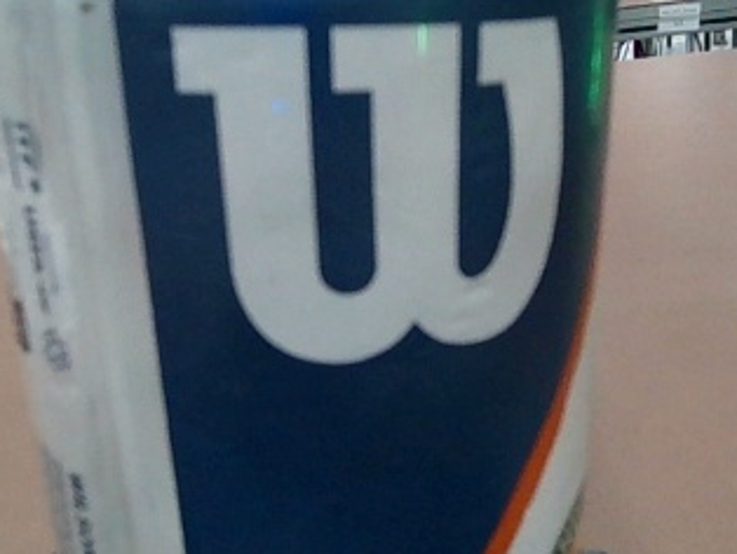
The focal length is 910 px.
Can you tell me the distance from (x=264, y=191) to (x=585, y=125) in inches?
1.31

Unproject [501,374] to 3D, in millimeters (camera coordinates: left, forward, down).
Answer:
(-14, 93, 10)

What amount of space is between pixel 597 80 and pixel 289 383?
0.04 meters

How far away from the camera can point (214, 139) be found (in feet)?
0.26

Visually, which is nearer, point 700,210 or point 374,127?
point 374,127

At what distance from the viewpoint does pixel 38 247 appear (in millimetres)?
87

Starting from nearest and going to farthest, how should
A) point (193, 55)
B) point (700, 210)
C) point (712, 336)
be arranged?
1. point (193, 55)
2. point (712, 336)
3. point (700, 210)

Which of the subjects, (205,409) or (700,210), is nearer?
(205,409)

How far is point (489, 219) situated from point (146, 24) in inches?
1.39

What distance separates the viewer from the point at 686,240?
551 mm

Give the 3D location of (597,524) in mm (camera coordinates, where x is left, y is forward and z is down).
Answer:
(-79, 312, 85)

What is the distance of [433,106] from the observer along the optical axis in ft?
0.26

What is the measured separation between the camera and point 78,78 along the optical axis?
7.8 centimetres

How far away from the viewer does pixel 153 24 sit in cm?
7.5

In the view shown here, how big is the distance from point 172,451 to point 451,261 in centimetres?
3.3

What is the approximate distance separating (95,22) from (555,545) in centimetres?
7.7

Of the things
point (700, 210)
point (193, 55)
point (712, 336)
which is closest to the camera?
point (193, 55)

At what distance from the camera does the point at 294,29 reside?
0.07 m

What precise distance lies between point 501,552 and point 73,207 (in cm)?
5.9

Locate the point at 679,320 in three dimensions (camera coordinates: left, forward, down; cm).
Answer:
(-15.5, 44.9, 2.1)

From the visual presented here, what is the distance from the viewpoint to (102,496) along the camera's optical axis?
94 mm

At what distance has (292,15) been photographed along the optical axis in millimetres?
74

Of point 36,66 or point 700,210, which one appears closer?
point 36,66
